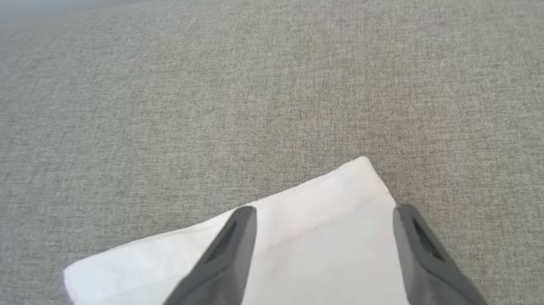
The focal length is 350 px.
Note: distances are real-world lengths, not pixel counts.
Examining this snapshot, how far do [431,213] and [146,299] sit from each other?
115 millimetres

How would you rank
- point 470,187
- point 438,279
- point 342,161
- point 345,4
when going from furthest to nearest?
point 345,4 → point 342,161 → point 470,187 → point 438,279

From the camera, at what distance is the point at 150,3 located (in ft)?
0.730

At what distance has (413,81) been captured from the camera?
0.144 m

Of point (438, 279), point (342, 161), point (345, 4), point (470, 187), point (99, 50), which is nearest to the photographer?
point (438, 279)

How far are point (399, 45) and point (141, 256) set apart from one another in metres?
0.143

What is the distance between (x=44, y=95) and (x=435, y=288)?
0.709 ft

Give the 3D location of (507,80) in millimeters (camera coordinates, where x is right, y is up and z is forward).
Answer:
(97, 31, 131)

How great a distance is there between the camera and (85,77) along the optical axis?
0.669 ft

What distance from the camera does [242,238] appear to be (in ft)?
0.306

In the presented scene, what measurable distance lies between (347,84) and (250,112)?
45 millimetres

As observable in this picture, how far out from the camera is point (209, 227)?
0.140m

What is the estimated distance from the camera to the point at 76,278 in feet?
0.473

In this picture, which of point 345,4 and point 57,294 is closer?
point 57,294

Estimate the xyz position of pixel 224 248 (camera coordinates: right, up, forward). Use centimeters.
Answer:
(-1.3, -2.5, 9.1)

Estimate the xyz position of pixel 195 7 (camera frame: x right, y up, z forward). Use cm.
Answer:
(-4.0, 7.8, 20.9)

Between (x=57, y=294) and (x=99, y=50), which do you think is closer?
(x=57, y=294)

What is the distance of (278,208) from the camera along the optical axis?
0.136m

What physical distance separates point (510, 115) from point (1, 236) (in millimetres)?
228

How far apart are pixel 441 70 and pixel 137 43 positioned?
158mm

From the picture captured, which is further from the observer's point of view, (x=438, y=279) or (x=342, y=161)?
(x=342, y=161)

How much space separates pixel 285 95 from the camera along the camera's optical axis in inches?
6.27

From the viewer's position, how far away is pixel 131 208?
0.509ft
